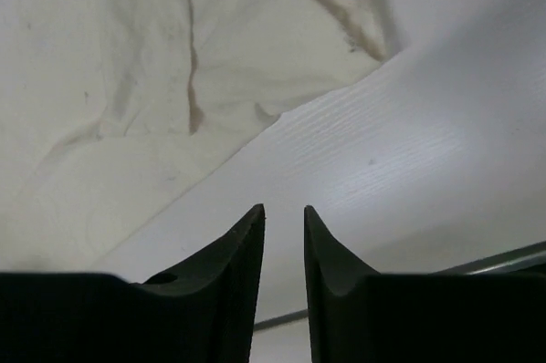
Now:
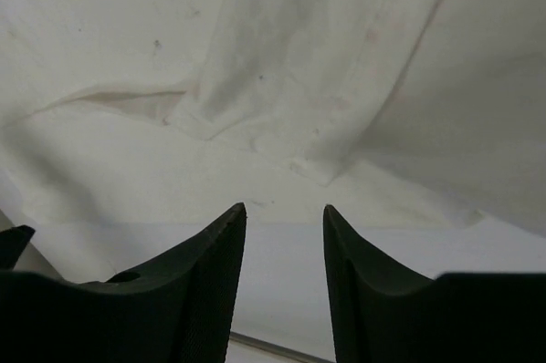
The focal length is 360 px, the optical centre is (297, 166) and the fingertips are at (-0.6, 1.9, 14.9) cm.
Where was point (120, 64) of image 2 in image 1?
[68, 116]
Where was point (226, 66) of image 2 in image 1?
[113, 79]
